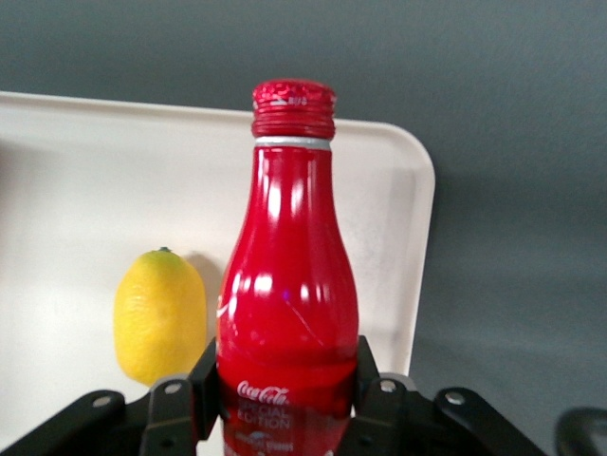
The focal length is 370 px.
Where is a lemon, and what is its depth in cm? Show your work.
Pixel: (161, 299)
Edges: (114, 316), (205, 316)
Span in the image = 205 − 114 = 91 px
Physical span ≈ 4.8 cm
Depth = focal length × physical span ÷ span in the image = 370 × 4.8 ÷ 91 = 19.5 cm
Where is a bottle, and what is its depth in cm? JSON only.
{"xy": [287, 309], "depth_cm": 10.0}
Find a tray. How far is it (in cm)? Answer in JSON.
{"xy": [108, 182], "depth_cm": 24.7}
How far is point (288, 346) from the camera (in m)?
0.099
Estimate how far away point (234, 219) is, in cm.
23.5
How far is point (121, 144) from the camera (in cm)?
24.6
